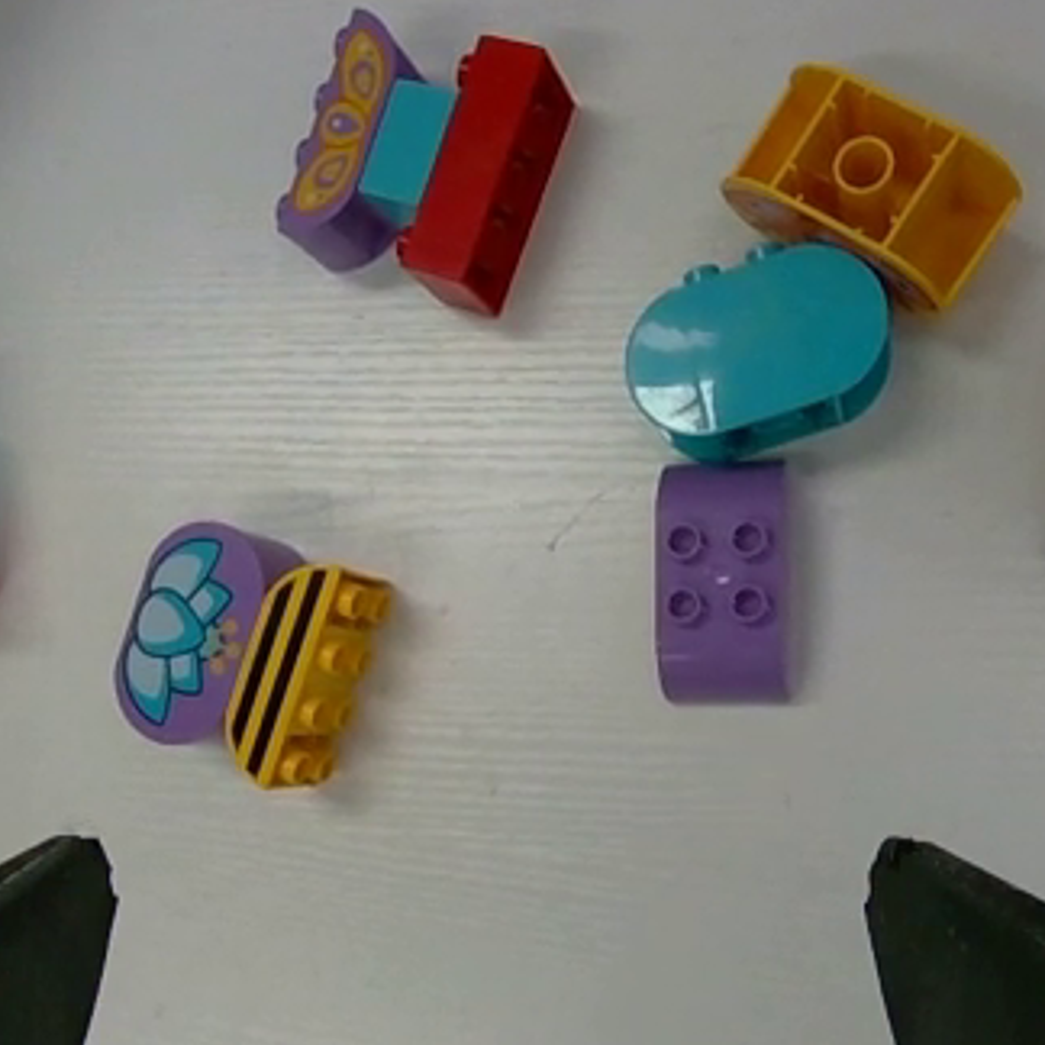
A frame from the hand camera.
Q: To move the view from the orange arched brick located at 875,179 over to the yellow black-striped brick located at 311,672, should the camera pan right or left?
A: left
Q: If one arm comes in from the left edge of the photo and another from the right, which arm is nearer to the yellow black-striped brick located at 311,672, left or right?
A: left
